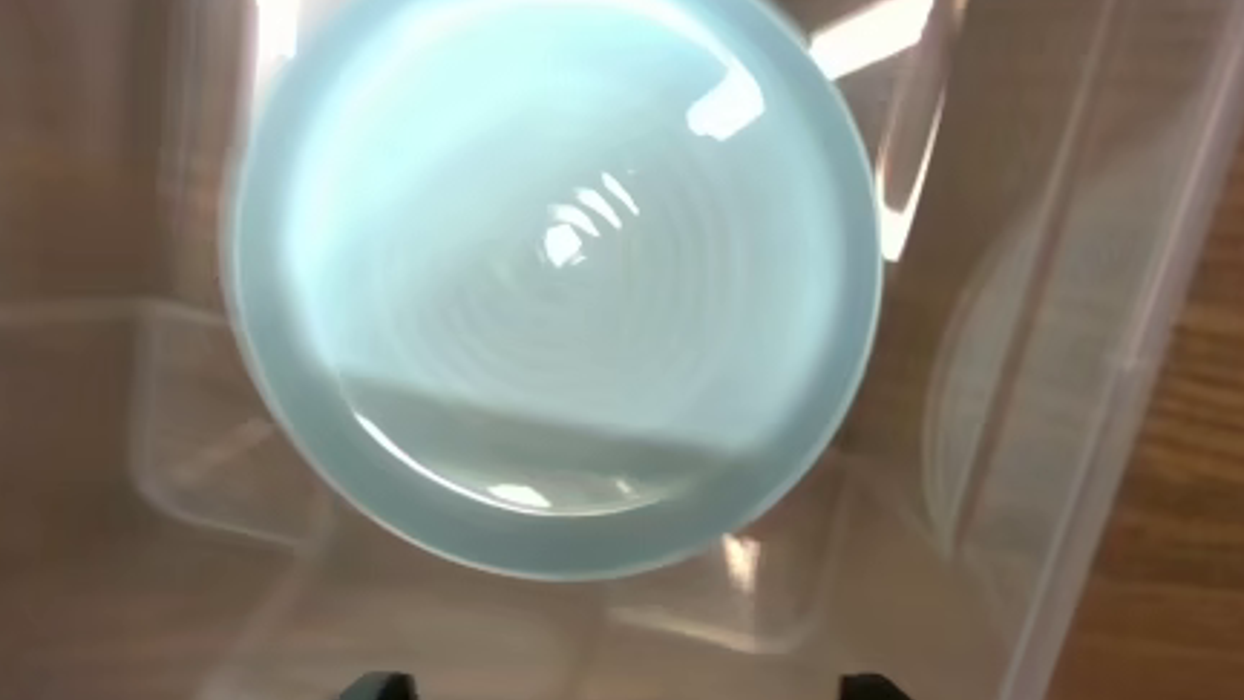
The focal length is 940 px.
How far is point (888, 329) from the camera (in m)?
0.30
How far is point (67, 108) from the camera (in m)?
0.32
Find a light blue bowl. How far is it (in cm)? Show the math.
Pixel: (554, 226)
Edges: (269, 399), (844, 112)
Size in pixels = √((844 − 269)² + (399 − 112)²) = 643 px
Actual size ≈ 19.0 cm
Distance = focal length × actual size ÷ size in pixels = 940 × 19.0 ÷ 643 = 27.8 cm
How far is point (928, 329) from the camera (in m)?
0.30
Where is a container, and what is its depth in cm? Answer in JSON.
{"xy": [56, 591], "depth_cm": 35.8}
